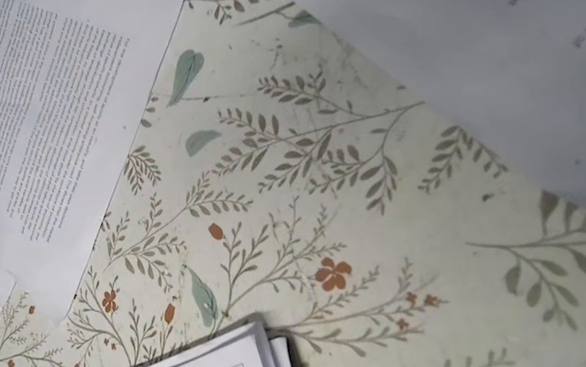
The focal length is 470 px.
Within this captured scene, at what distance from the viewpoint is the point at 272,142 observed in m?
0.24

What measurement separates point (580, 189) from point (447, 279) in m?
0.05

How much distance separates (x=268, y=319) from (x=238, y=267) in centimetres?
2.9

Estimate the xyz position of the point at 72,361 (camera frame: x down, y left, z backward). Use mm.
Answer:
(106, 140, -268)

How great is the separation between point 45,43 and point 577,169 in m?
0.32

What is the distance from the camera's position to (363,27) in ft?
0.74

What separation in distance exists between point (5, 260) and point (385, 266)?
0.898 ft

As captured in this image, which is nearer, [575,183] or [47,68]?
[575,183]

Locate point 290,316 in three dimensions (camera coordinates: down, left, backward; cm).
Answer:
(5.7, 0.3, -21.6)

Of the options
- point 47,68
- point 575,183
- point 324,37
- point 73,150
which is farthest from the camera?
point 47,68

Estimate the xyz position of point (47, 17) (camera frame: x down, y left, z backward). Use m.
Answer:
(-0.118, 0.184, -0.335)

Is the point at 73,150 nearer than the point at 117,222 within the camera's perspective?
No

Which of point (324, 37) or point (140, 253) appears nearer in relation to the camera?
point (324, 37)

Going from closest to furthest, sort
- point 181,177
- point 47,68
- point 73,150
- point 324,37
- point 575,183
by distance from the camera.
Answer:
point 575,183
point 324,37
point 181,177
point 73,150
point 47,68

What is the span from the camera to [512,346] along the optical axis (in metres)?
0.18

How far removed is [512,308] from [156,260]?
6.52 inches

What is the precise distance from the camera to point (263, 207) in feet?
0.76

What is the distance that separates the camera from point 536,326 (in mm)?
182

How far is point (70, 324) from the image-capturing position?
275 mm

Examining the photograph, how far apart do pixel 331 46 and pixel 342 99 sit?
24mm

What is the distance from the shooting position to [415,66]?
21.5 cm

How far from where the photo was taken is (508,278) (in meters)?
0.19

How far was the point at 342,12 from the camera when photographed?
232 millimetres
